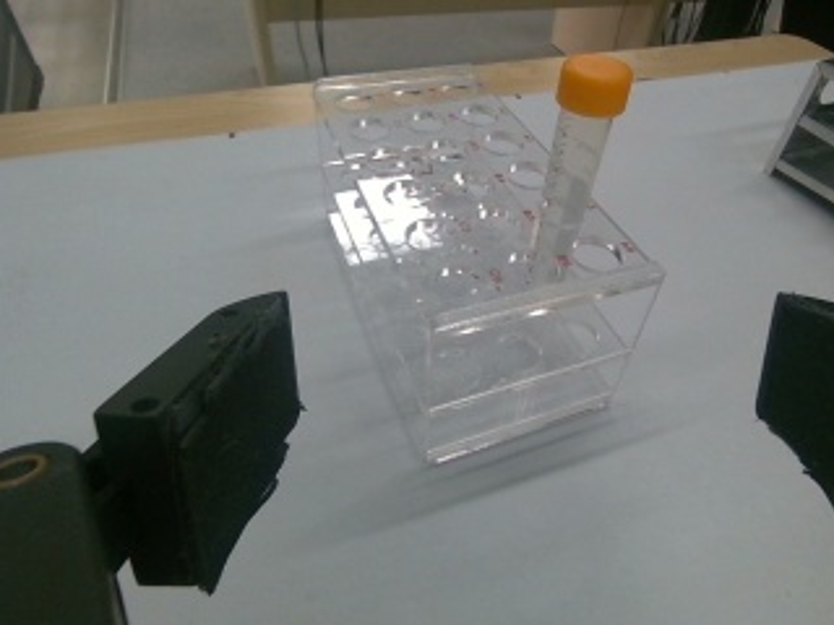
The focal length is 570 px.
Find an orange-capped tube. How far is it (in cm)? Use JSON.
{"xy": [598, 76], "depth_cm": 15.8}
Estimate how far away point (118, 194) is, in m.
0.300
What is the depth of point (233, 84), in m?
1.862
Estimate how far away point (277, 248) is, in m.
0.280
